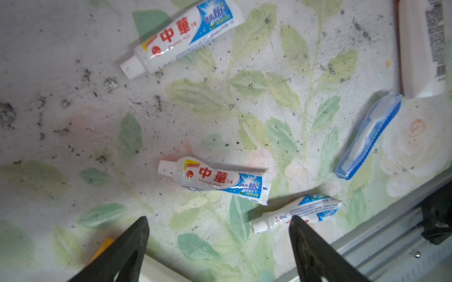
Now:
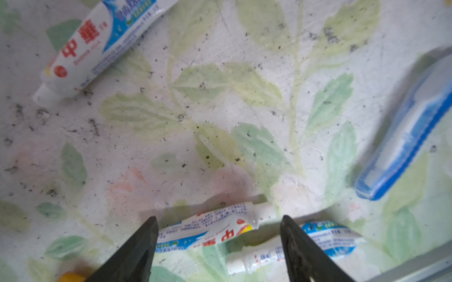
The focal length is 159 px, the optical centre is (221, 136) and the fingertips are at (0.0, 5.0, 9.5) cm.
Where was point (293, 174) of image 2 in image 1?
[300, 160]
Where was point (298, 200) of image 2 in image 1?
[301, 179]
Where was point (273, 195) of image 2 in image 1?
[286, 174]
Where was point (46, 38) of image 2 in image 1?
[131, 19]
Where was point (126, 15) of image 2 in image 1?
[210, 21]
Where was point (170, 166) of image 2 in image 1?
[216, 144]
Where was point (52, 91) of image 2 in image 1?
[142, 65]
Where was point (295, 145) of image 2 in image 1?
[304, 139]
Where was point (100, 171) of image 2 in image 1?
[155, 143]
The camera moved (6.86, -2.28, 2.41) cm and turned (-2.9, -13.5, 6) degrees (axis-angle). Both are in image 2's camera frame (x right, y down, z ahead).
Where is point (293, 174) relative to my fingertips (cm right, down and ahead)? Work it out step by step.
Same point in image 1: (300, 160)
Lens distortion: small
With the camera's turn undone = (300, 160) rotated by (2.9, 13.5, -6) degrees = (355, 143)
Disparity in x = 355 − 293 = 62 px
Pixels from centre = 355 − 221 = 134 px
Depth = (focal length × move right − pixels from centre × move ahead) ÷ disparity = (159 × 6.86 − 134 × 2.41) ÷ 62 = (1090.74 − 322.94) ÷ 62 = 767.8 ÷ 62 = 12.4 cm
Right of the camera ≈ 5.7 cm
Down from the camera ≈ 2.8 cm
From the fingertips = (right, down, depth) − fingertips = (5.7, 2.8, 12.4) − (0.0, 5.0, 9.5) = (5.7, -2.2, 2.9) cm
Between the fingers? no
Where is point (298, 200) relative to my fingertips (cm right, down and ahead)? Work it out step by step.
Same point in image 1: (301, 179)
Lens distortion: small
With the camera's turn undone = (301, 179) rotated by (2.9, 13.5, -6) degrees = (359, 165)
Disparity in x = 359 − 298 = 61 px
Pixels from centre = 359 − 221 = 138 px
Depth = (focal length × move right − pixels from centre × move ahead) ÷ disparity = (159 × 6.86 − 138 × 2.41) ÷ 61 = (1090.74 − 332.58) ÷ 61 = 758.16 ÷ 61 = 12.4 cm
Right of the camera ≈ 6.1 cm
Down from the camera ≈ 4.7 cm
From the fingertips = (right, down, depth) − fingertips = (6.1, 4.7, 12.4) − (0.0, 5.0, 9.5) = (6.1, -0.3, 2.9) cm
Between the fingers? no
